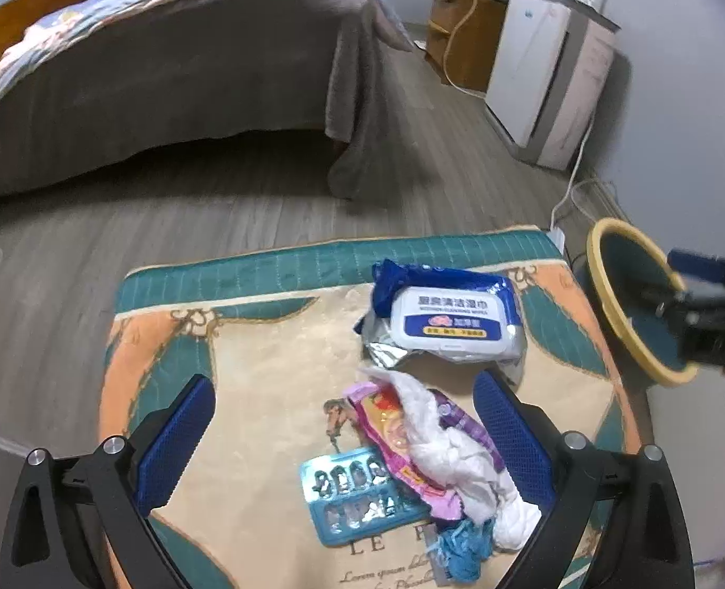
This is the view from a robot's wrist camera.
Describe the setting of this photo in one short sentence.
It is a room with a grey wood-look floor and a bed with a grey cover hanging down.
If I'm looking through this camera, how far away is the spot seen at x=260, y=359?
25.8cm
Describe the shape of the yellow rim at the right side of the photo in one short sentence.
The yellow rim is a rounded ring that looks oval from this angle.
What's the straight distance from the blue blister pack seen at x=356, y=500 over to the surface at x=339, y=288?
18.2cm
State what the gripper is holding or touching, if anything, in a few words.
Nothing; its jaws are open
